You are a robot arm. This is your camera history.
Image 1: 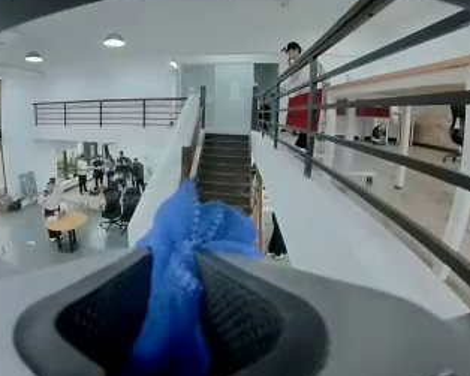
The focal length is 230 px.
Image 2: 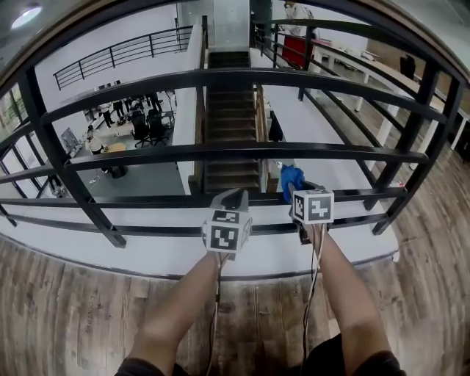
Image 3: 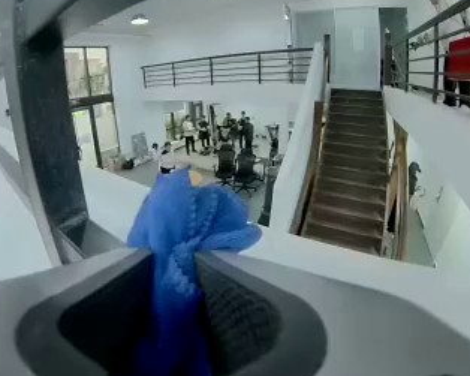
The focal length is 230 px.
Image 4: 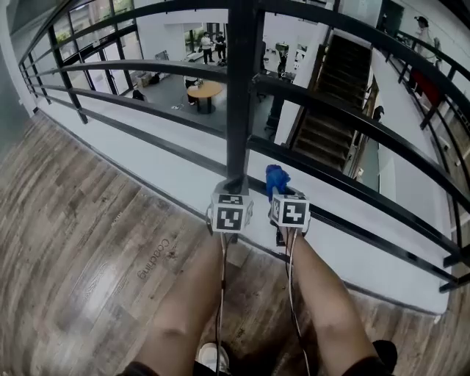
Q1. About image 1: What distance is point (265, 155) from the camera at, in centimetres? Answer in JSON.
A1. {"result_cm": 332}

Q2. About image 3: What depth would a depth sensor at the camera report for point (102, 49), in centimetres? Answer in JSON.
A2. {"result_cm": 584}

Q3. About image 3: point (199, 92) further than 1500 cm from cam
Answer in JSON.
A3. {"result": false}

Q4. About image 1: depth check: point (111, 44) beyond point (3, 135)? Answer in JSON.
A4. {"result": false}

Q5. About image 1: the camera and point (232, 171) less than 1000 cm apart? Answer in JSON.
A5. {"result": true}

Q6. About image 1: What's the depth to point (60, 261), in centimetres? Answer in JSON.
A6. {"result_cm": 410}

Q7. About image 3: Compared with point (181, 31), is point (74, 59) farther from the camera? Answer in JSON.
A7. {"result": false}

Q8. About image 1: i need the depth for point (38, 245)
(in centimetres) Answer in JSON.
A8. {"result_cm": 429}

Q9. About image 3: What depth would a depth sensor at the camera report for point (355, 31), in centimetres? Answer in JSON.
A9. {"result_cm": 564}

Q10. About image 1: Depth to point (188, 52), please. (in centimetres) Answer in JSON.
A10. {"result_cm": 540}

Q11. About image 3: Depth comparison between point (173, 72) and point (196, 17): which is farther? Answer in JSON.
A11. {"result": "point (173, 72)"}

